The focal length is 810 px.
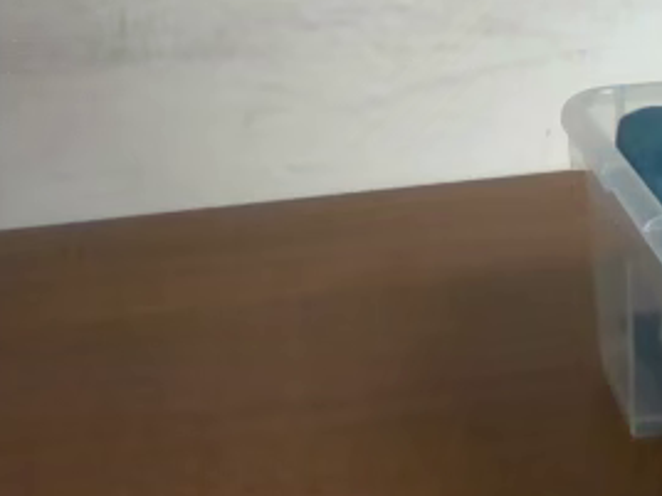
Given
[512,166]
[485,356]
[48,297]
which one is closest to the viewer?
[485,356]

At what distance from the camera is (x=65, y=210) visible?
2.140ft

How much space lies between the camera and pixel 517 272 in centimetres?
49.1

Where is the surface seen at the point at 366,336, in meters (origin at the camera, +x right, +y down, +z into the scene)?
(0.021, 0.050, 0.452)

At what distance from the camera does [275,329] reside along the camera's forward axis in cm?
47.5

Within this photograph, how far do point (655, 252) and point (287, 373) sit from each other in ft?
0.80

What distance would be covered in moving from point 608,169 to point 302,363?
213 mm

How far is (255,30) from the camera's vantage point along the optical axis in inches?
23.02

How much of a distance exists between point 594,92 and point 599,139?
0.172 feet

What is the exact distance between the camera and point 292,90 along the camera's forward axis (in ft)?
1.98

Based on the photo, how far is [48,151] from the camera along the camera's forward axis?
0.63 m

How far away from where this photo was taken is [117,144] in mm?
627

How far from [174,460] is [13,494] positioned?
0.07 metres

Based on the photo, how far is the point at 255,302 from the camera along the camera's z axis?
0.51 metres

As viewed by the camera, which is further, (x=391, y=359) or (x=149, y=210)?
(x=149, y=210)

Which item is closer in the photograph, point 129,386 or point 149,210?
point 129,386

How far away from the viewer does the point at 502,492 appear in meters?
0.33

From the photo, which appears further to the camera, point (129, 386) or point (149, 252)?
point (149, 252)

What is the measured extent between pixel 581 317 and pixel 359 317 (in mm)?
128

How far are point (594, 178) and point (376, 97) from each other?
1.007ft

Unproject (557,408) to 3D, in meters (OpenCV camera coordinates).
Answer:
(0.108, 0.077, 0.371)

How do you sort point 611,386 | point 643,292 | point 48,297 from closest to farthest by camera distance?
point 643,292 < point 611,386 < point 48,297

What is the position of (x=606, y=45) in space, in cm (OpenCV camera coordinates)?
(20.4, -15.2, 57.6)
